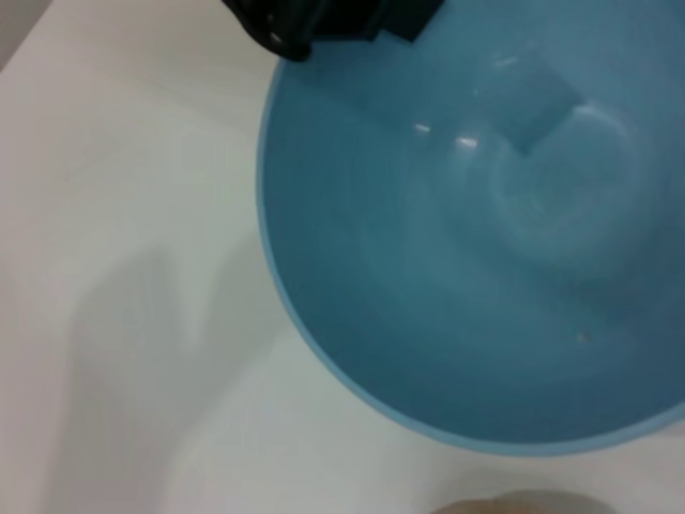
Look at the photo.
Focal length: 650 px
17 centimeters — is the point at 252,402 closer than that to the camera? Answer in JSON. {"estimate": false}
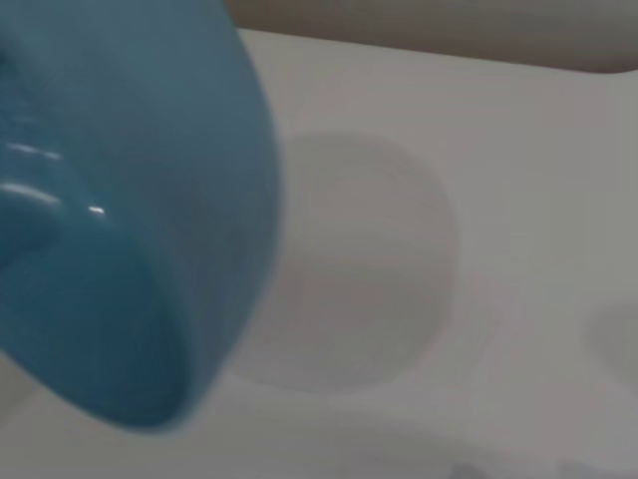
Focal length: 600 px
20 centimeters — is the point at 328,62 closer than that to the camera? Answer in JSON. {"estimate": false}
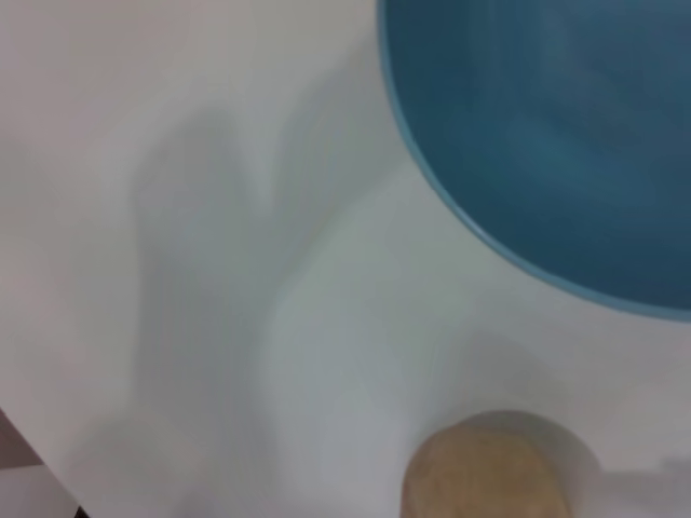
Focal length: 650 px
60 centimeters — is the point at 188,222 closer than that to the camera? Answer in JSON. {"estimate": true}
